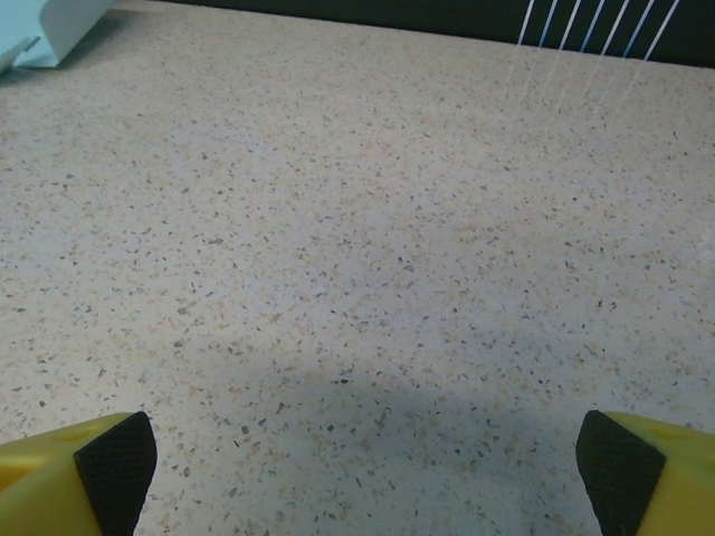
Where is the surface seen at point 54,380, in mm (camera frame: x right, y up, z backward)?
(-126, -45, -179)

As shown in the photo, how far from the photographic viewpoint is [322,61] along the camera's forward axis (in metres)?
0.355

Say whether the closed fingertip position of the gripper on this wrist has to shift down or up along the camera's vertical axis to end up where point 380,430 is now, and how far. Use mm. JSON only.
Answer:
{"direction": "down", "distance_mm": 27}

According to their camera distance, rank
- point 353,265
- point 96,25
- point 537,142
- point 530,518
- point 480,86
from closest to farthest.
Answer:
point 530,518 < point 353,265 < point 537,142 < point 480,86 < point 96,25

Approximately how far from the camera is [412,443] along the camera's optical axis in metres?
0.168

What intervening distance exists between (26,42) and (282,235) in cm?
25.6

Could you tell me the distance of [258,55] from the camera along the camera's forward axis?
1.174 ft

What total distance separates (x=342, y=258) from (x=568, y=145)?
7.21 inches

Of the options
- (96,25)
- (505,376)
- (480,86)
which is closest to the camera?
(505,376)

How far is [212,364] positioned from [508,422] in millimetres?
125

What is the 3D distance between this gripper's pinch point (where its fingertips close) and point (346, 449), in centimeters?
8.0

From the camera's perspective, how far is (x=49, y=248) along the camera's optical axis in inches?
8.76

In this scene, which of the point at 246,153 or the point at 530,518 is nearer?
the point at 530,518

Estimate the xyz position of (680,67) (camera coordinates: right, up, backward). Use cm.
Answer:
(27.5, 17.5, -37.0)

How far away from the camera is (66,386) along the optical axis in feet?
0.581

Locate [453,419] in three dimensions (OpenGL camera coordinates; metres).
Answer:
(0.038, -0.059, -0.175)

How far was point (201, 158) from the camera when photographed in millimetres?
272

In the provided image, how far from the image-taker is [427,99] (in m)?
0.324

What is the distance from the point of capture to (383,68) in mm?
352

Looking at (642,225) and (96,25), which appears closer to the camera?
(642,225)

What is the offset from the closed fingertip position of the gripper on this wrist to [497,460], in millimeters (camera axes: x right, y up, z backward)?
(51, -37, -72)

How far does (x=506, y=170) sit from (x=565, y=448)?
0.171 meters

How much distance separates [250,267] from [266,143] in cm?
10.4

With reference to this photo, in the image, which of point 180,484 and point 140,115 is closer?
point 180,484

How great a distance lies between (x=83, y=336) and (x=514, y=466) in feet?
0.617

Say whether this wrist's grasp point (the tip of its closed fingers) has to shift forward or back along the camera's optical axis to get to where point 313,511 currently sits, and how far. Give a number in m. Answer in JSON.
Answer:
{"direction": "forward", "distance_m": 0.059}

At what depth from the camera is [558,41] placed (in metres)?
0.387
